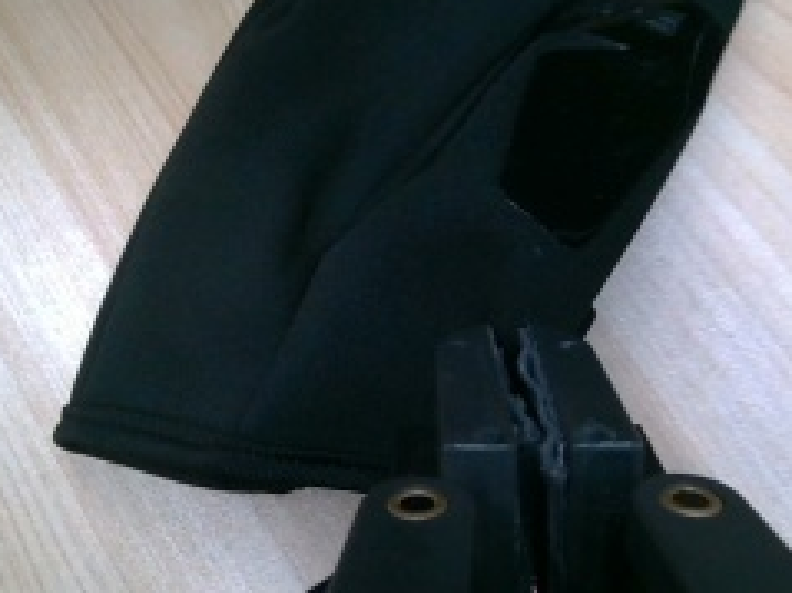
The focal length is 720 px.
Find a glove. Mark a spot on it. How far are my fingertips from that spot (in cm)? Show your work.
Where the fingertips would meet: at (503, 376), depth ≈ 11.2 cm
Glove: at (449, 107), depth ≈ 14.8 cm
Ahead = object depth - fingertip depth = 14.8 - 11.2 = 3.6 cm
Right of the fingertips ≈ -0.8 cm
Down from the fingertips ≈ -5.3 cm
Total distance = sqrt(ahead^2 + right^2 + down^2) = sqrt(3.6^2 + (-0.8)^2 + (-5.3)^2) = 6.5 cm
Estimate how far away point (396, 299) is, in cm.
12.5
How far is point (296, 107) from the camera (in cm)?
14.7
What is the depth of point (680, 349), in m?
0.143
